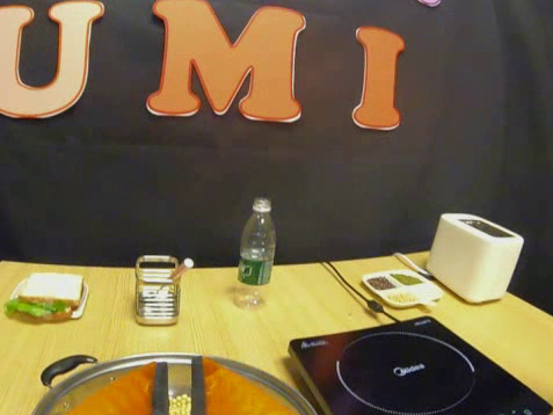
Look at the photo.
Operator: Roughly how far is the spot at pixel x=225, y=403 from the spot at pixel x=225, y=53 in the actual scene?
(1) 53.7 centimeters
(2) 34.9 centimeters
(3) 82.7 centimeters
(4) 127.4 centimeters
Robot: 3
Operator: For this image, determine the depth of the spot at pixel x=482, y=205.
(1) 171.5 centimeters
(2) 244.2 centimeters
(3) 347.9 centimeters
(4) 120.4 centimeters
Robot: 4
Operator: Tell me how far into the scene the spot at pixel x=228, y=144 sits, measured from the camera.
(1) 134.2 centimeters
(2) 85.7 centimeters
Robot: 2
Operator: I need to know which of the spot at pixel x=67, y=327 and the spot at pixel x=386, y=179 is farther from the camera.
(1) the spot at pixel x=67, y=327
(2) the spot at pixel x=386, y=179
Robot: 2
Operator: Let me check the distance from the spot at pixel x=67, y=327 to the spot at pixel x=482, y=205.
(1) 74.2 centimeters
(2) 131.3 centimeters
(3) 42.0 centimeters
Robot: 2
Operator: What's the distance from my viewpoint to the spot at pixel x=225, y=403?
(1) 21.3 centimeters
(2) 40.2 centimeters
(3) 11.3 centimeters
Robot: 3
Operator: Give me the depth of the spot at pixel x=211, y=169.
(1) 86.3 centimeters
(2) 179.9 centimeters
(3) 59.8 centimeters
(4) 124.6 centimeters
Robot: 1
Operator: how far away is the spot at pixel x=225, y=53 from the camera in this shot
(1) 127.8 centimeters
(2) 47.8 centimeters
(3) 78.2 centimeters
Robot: 3
